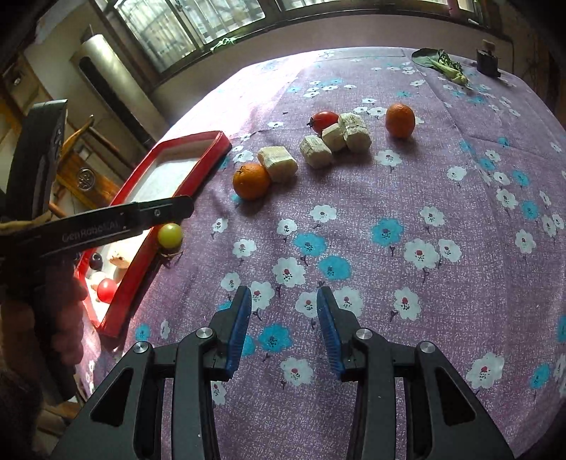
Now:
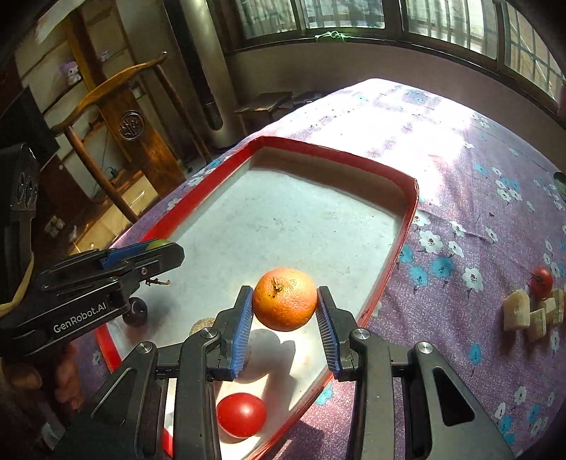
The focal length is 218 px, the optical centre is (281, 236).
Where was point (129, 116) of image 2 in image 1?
[82, 173]
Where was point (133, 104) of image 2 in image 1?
[82, 163]
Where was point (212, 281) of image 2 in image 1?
hidden
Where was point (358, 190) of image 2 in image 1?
[189, 151]
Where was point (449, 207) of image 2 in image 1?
[246, 128]
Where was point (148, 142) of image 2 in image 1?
[101, 187]
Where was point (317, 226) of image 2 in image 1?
[166, 179]
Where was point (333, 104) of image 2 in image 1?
[200, 106]
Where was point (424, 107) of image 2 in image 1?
[272, 70]
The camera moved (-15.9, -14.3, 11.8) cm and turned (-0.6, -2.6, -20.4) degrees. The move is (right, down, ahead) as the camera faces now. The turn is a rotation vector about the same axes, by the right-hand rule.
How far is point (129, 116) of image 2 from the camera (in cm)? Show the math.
Same point in image 1: (82, 173)
Lens distortion: too large to triangulate
Depth ~ 48.9 cm
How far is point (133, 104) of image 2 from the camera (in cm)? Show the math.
Same point in image 1: (82, 163)
Lens distortion: too large to triangulate
Depth ~ 48.3 cm
